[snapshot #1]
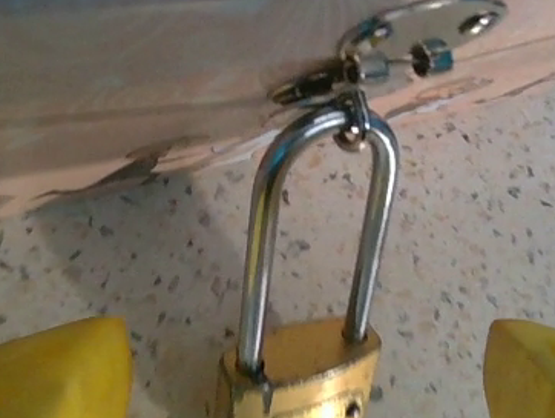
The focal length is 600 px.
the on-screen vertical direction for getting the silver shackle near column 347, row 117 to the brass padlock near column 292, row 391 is down
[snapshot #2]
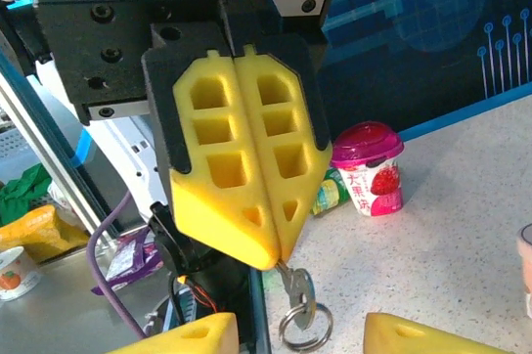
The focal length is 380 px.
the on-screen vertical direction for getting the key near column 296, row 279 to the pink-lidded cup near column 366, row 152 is up
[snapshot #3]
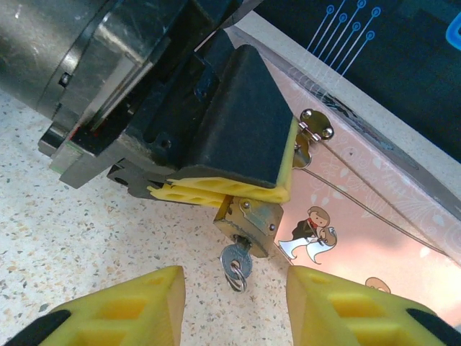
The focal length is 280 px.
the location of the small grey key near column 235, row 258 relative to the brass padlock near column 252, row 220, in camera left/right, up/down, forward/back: 0.007 m to the left, 0.016 m down and 0.003 m back
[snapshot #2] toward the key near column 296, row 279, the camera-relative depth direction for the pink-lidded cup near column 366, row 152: closer
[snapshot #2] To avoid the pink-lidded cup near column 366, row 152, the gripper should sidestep left.
